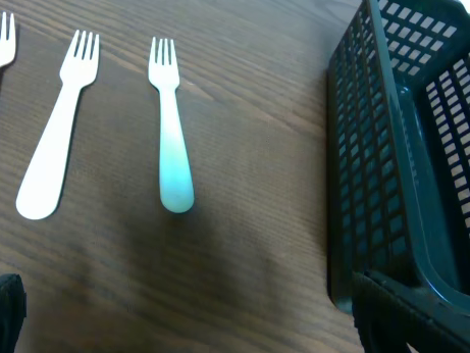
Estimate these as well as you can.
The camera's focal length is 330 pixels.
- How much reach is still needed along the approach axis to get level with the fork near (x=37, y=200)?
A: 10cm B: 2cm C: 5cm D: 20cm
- A
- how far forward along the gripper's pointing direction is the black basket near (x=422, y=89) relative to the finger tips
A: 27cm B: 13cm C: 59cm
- A
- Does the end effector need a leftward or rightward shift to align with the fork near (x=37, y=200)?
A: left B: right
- A
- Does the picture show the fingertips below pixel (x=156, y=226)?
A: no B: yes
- B
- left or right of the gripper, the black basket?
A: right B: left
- A
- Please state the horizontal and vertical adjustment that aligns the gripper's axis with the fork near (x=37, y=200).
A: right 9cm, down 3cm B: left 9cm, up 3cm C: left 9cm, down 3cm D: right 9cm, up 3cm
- C
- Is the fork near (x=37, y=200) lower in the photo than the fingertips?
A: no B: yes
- A
